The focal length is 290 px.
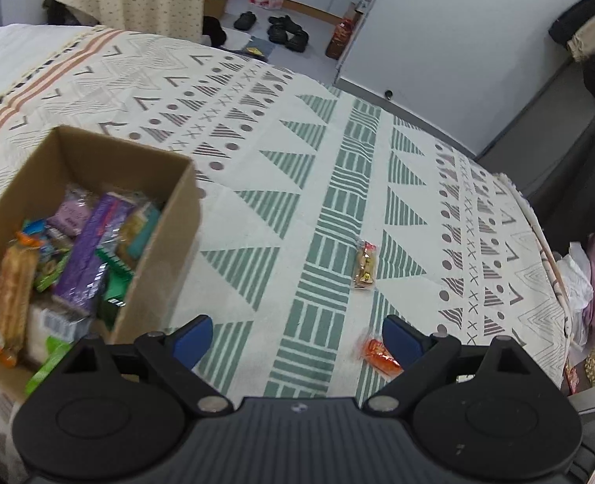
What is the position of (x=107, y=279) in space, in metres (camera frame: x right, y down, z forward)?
(-0.145, 0.028, 0.187)

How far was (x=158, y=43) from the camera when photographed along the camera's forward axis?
1.421 feet

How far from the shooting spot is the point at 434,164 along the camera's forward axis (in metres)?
0.46

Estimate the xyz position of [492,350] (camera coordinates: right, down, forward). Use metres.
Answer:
(0.064, 0.035, 0.075)

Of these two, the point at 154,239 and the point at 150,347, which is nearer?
the point at 150,347

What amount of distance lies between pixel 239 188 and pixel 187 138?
0.350 feet

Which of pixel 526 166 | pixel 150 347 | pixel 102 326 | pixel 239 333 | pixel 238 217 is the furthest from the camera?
pixel 526 166

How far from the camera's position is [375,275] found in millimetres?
311

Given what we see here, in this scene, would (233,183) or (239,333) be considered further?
(233,183)

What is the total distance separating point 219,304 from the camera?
0.24 m

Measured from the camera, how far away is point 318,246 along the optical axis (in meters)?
0.31

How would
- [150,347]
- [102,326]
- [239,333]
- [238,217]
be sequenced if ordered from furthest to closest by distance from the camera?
[238,217]
[239,333]
[102,326]
[150,347]

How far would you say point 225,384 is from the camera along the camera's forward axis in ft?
0.70

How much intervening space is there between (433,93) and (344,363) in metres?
1.46

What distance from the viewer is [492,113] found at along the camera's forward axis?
1.16 m

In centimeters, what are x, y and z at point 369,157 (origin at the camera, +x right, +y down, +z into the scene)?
(10.8, -12.7, 41.6)

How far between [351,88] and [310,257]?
4.409 feet

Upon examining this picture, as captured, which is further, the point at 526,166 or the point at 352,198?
the point at 526,166

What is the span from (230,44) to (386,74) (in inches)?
33.15

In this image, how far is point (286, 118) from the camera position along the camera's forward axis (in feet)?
1.34

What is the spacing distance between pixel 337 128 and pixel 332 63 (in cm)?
138.1

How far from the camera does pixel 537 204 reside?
50.4 centimetres

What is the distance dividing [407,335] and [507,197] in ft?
1.85
